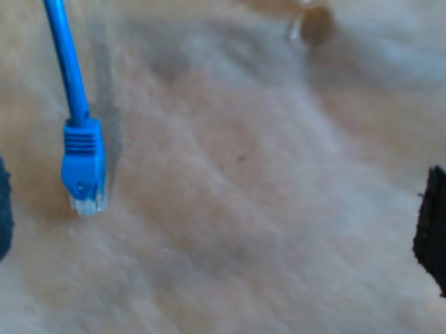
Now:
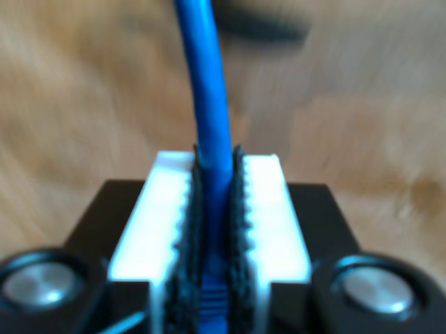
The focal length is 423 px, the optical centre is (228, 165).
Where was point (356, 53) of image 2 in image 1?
out of view
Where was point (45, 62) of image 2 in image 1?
out of view
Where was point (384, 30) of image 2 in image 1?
out of view
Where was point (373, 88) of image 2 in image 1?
out of view
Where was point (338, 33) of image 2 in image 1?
out of view
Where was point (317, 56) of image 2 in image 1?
out of view
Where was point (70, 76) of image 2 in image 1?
out of view
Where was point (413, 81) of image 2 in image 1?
out of view
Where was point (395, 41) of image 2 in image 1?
out of view
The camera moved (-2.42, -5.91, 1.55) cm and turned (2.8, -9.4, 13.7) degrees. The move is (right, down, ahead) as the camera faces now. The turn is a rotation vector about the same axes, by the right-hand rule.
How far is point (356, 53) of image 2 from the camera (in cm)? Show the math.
Same point in image 1: out of view, so can't triangulate
Estimated depth ≈ 17.6 cm
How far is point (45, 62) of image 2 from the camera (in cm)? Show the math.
Same point in image 1: out of view, so can't triangulate
Estimated depth ≈ 18.9 cm
